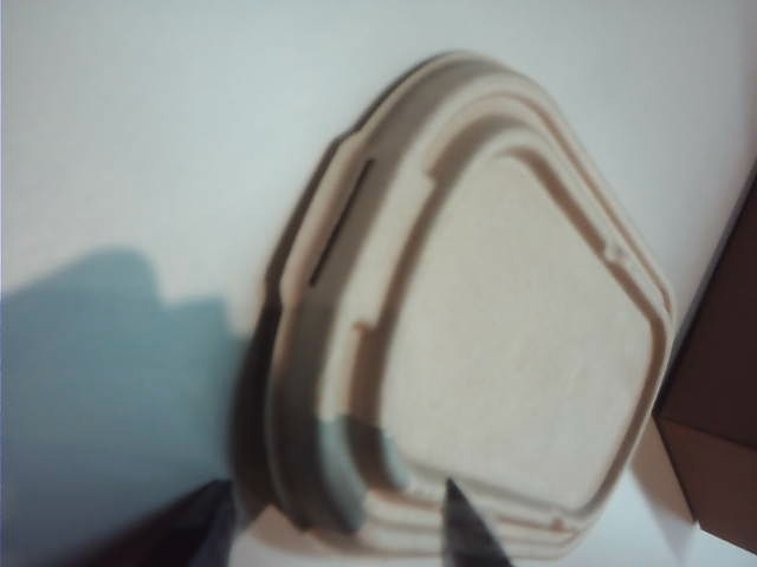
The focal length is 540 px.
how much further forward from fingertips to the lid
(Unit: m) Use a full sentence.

Ignoring sideways offset, the lid is ahead of the fingertips along the tool axis by 0.045 m.

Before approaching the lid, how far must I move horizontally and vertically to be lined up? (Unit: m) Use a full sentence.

The gripper is lined up with the lid once it moves 0.030 m right and 0.004 m up.

